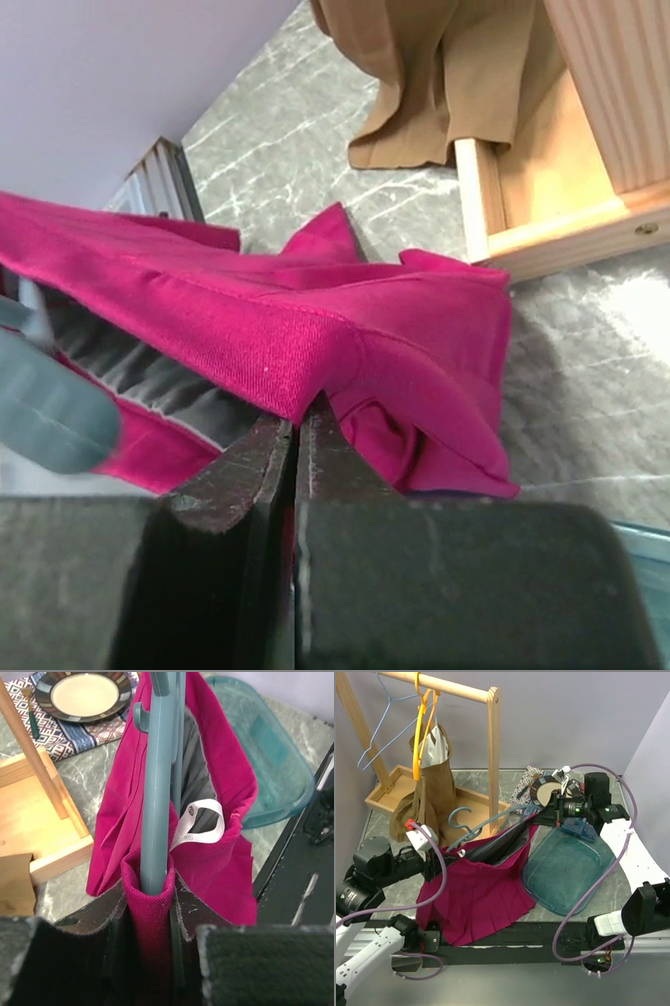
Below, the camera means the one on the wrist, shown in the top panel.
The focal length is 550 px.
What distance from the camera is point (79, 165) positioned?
79.7 centimetres

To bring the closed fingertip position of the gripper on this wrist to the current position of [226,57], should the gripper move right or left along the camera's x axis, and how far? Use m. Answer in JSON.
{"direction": "left", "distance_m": 0.138}

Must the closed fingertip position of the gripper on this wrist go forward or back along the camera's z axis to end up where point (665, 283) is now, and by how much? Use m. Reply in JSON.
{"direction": "forward", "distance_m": 0.203}

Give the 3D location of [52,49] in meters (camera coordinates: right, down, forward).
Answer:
(-0.348, -0.352, 0.658)

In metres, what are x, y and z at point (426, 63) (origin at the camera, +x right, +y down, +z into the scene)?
(0.076, -0.226, 0.455)

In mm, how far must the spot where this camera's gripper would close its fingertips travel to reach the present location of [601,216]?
269

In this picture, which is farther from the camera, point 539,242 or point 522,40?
point 522,40

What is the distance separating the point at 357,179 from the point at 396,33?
148 mm

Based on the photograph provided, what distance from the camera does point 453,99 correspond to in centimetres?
42.7

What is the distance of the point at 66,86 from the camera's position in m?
0.698

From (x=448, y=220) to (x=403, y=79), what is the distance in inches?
4.86

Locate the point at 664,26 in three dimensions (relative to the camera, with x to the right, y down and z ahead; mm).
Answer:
(133, -124, 222)

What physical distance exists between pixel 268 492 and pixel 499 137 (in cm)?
38.9

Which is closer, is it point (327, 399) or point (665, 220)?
point (327, 399)

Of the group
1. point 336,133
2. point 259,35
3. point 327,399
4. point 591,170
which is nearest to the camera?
point 327,399

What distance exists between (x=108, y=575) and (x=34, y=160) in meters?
0.883

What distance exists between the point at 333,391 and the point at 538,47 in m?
0.396

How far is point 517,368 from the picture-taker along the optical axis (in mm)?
396

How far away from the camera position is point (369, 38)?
1.400 feet

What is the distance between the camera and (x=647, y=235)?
1.137 feet

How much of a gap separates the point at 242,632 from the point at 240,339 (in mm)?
87

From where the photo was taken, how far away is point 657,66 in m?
0.241

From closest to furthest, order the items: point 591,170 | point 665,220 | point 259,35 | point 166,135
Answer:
point 665,220 → point 591,170 → point 259,35 → point 166,135

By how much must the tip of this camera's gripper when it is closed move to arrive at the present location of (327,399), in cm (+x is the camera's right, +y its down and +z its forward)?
(0.7, -0.2, -1.6)

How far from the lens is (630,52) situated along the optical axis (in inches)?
9.19

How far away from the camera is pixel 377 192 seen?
0.524 m
